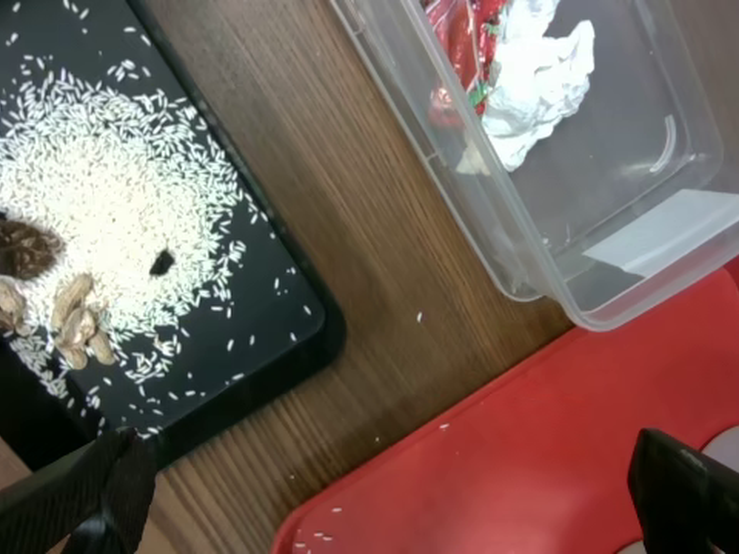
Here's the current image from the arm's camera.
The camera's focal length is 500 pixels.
In the real scene, point (60, 177) and point (490, 456) are separated by 32.9 cm, point to point.
The 3D distance between point (2, 190) and point (484, 303) comes to 29.6 cm.
In this photo, of point (60, 177) and point (484, 303), the more distant one is point (484, 303).
From the viewpoint of this photo, point (490, 456) is 35.7 cm away.
In camera coordinates, point (187, 293) has a depth of 30.8 cm.
